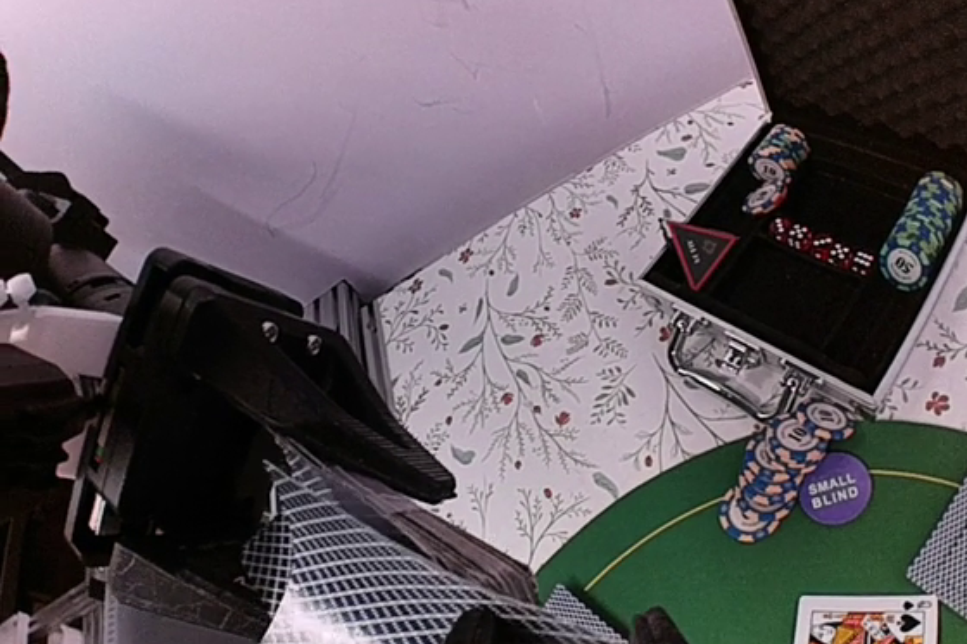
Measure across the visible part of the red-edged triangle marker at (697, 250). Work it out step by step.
Physical size ≈ 4.7 cm
Endpoints: (669, 230), (718, 265)
Apparent size = √((718 − 669)² + (265 − 230)²) = 60 px
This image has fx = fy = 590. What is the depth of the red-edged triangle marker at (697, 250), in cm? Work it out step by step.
Depth = focal length × physical size / apparent size = 590 × 4.7 / 60 = 46.2 cm
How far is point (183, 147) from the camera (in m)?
0.496
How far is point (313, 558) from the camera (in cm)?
10.6
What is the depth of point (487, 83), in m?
0.565
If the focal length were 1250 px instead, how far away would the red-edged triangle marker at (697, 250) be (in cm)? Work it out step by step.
Depth = focal length × physical size / apparent size = 1250 × 4.7 / 60 = 97.9 cm
